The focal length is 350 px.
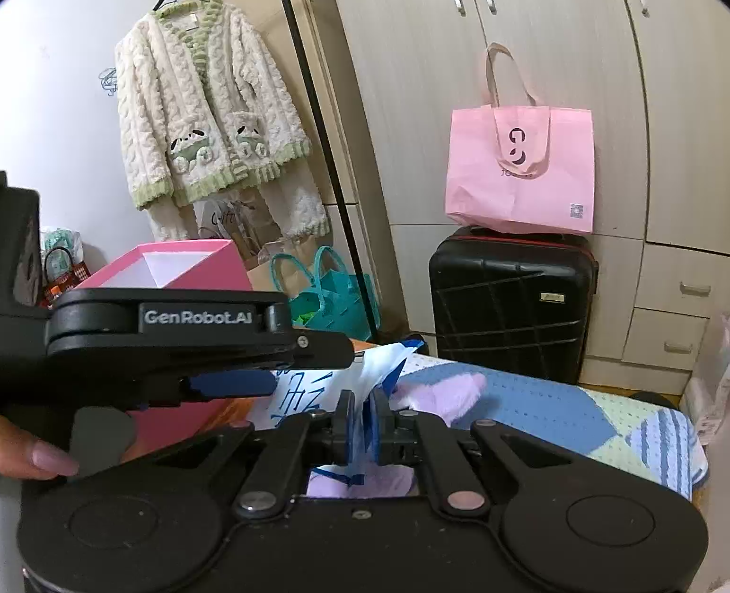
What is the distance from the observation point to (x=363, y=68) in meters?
0.776

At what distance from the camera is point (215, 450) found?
0.071 meters

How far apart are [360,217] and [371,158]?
213mm

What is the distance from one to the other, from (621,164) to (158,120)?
1.132 meters

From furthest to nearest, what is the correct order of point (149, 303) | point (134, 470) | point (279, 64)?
point (279, 64) → point (149, 303) → point (134, 470)

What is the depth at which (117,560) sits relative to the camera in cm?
3.0

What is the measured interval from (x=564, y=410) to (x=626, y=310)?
79.0cm

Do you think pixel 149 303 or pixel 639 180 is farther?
pixel 639 180

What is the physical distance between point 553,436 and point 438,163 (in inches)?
30.65

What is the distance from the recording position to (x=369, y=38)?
2.364 feet

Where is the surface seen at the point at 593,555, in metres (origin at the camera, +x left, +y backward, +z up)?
(-0.033, -0.032, -0.036)

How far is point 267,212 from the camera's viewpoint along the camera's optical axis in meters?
1.336

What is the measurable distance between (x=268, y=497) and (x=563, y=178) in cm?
70.8

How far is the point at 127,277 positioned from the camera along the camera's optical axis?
35.2 cm

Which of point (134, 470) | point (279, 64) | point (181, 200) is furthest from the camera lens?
point (279, 64)

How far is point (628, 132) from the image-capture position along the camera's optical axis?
0.542m

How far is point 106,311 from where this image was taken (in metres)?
0.080

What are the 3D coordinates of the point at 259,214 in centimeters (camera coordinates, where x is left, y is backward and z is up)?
(42.4, -136.0, 33.6)

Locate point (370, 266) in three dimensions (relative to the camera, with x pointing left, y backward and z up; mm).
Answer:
(-20, -1244, 106)

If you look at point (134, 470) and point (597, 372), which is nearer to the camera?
point (134, 470)

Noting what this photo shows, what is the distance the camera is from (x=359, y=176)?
3.700 ft

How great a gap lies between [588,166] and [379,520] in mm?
708
